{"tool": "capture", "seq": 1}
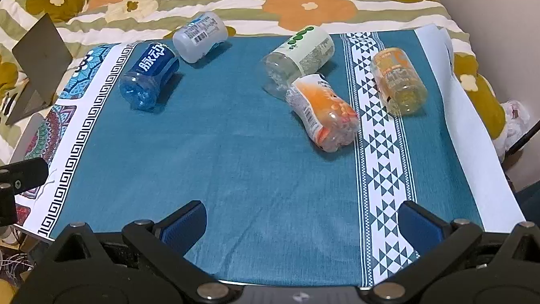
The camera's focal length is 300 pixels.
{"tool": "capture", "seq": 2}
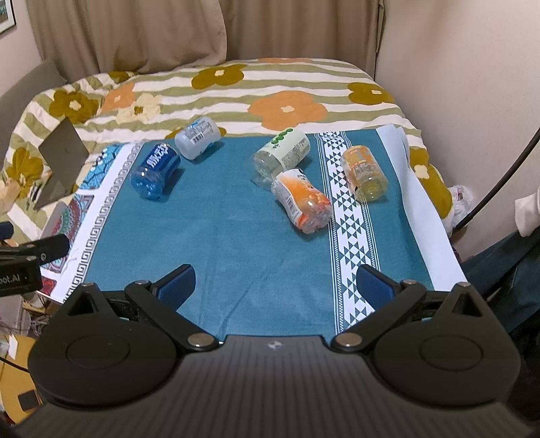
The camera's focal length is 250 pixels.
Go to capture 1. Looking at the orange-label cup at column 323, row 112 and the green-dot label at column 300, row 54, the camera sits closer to the orange-label cup.
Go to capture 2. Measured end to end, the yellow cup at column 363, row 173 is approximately 98 millimetres.
